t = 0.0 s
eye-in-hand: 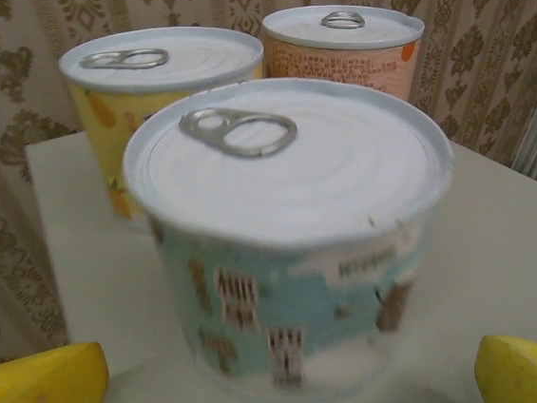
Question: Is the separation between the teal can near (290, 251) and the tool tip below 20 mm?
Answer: No

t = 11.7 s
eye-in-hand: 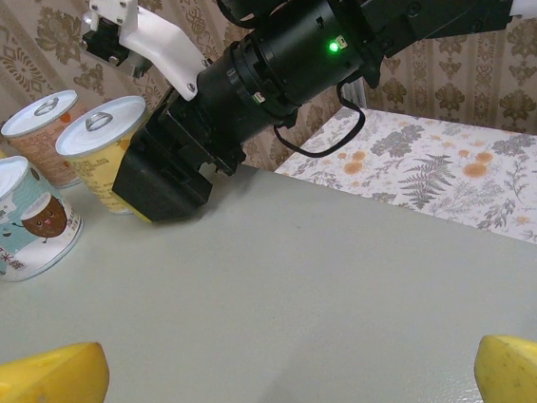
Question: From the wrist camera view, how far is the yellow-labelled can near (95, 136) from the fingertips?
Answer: ~246 mm

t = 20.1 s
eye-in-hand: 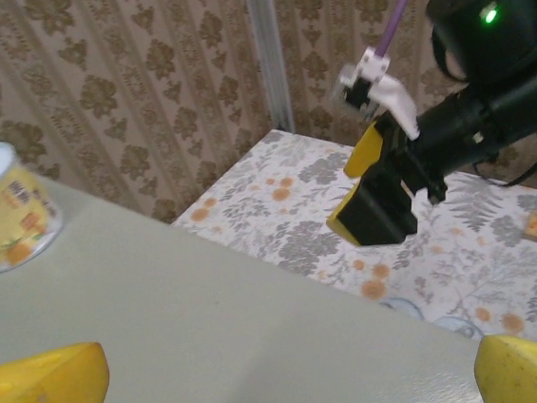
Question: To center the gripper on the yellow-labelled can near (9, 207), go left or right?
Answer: Left

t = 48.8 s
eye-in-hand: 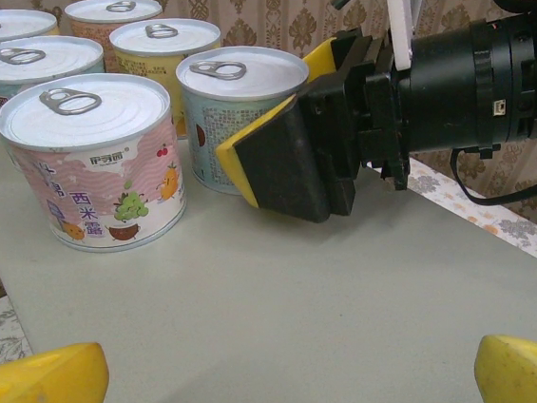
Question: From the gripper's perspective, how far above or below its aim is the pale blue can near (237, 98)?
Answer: 47 mm up

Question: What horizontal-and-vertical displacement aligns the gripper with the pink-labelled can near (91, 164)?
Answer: 82 mm to the left; 26 mm up

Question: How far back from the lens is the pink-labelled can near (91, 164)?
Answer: ~153 mm

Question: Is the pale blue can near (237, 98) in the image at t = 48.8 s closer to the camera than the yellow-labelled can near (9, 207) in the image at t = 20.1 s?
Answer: Yes

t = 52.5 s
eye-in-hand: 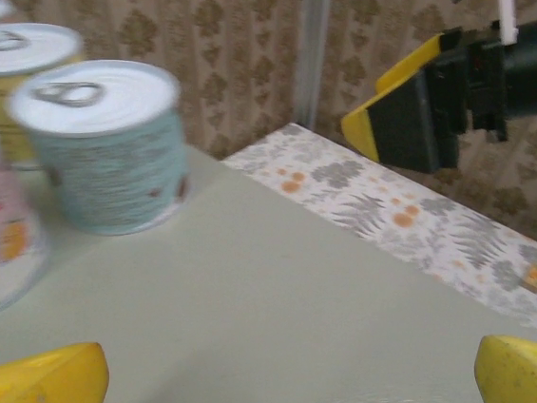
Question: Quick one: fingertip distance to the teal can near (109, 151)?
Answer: ~123 mm

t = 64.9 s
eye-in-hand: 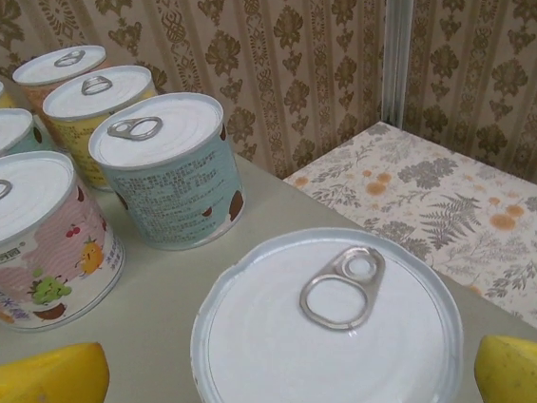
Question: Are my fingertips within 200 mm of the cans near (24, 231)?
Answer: Yes

